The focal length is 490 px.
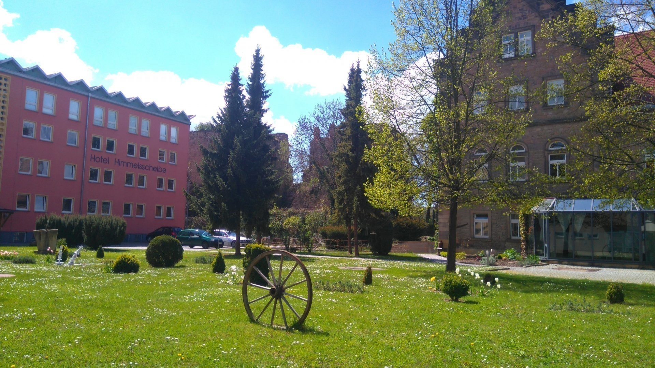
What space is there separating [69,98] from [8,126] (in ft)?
19.8

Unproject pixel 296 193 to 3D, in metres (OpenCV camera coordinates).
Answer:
(-3.41, 1.07, 53.94)

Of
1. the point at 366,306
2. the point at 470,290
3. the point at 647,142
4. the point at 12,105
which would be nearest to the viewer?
the point at 366,306

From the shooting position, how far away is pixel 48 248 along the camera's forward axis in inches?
896

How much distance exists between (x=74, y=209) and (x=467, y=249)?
33855mm

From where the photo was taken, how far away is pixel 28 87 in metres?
40.2

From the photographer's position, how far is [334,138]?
42.9 metres

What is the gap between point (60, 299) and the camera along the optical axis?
964 cm

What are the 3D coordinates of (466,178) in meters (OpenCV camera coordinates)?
(5.13, -0.21, 17.98)

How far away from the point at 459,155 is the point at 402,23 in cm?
558

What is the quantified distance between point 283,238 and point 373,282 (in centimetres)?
2049

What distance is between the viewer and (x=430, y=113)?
18094 millimetres

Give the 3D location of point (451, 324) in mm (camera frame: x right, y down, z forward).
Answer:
(2080, 2354, 8180)

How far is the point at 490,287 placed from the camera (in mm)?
13609

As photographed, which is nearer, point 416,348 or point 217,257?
point 416,348

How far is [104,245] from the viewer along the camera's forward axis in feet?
112

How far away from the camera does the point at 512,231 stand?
31016 millimetres

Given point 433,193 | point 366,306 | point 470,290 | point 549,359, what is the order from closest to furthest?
point 549,359
point 366,306
point 470,290
point 433,193

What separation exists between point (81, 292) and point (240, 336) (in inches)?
221

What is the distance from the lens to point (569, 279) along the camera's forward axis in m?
17.5

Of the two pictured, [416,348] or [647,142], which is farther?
[647,142]

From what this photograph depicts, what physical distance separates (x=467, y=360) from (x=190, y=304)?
5.75 m

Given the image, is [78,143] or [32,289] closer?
[32,289]
